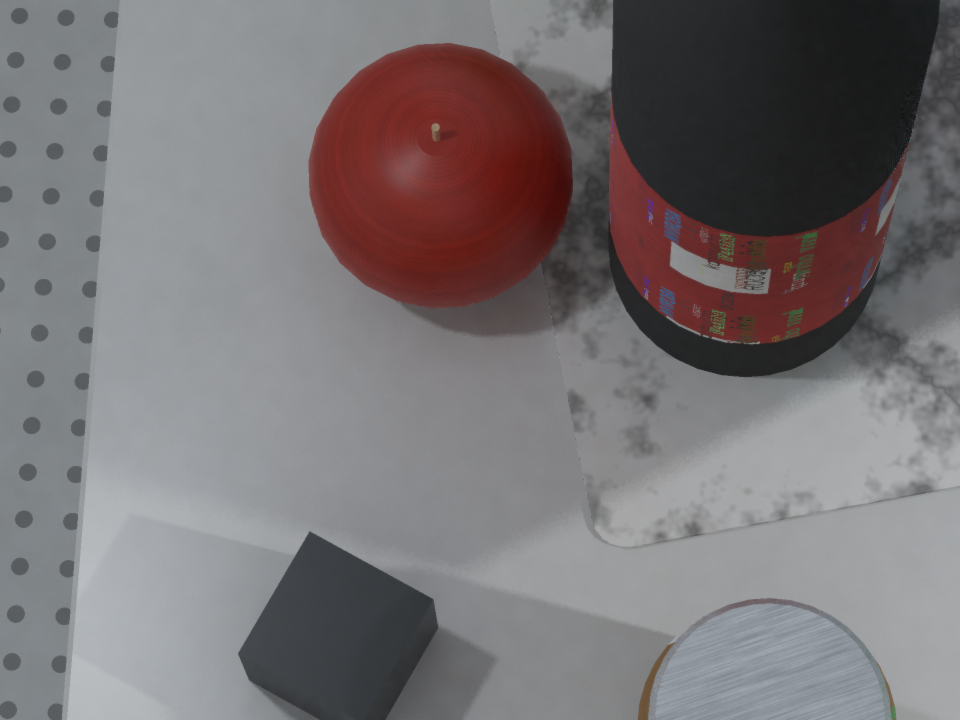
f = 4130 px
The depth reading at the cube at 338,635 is 1.26 m.
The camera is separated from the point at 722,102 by 1.09 m.
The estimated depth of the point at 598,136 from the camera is 1.35 m.
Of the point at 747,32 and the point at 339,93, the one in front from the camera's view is the point at 747,32.
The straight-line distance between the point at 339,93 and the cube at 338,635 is 0.17 m.
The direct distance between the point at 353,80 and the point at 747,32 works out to 0.25 m.
